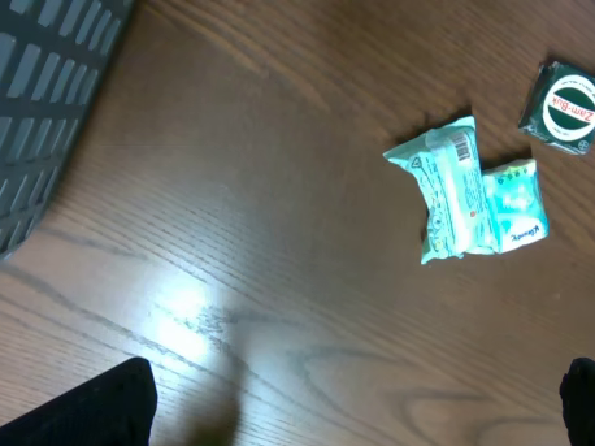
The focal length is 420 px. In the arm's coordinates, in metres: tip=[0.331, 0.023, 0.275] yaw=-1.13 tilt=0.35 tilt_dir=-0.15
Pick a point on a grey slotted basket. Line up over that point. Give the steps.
Grey slotted basket: at (24, 50)
Where the gripper would land: (289, 219)
Error right in the picture ≈ -0.130 m
Error up in the picture ≈ 0.101 m
Picture right, in the arm's axes = (cos(yaw), sin(yaw)) = (cos(-1.13), sin(-1.13)) = (0.427, -0.904)
Picture up, in the arm's axes = (-sin(yaw), cos(yaw)) = (0.904, 0.427)
Move = error right × picture right + error up × picture up = -0.130 × (0.427, -0.904) + 0.101 × (0.904, 0.427) = (0.036, 0.161) m
New position = tip + move = (0.331, 0.023) + (0.036, 0.161) = (0.367, 0.184) m
Length of the move = √(0.036² + 0.161²) = 0.165 m
Lined up to begin with (within 0.02 m)? 0.165 ≥ 0.02, so no
